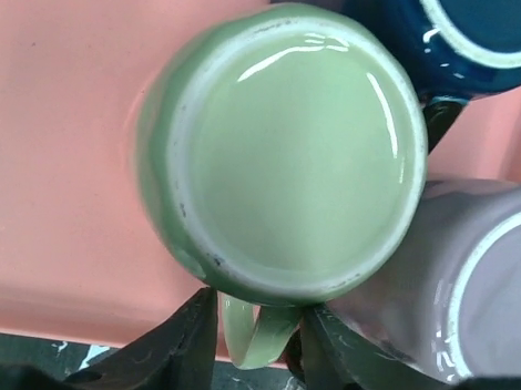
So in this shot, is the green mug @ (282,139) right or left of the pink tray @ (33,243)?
right
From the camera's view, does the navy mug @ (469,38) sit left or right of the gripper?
right
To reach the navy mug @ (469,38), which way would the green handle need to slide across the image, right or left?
right
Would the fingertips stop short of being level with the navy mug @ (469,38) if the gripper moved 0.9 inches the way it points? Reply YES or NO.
YES
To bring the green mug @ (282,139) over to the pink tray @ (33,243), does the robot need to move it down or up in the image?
down
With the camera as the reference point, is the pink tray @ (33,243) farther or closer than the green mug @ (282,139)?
farther
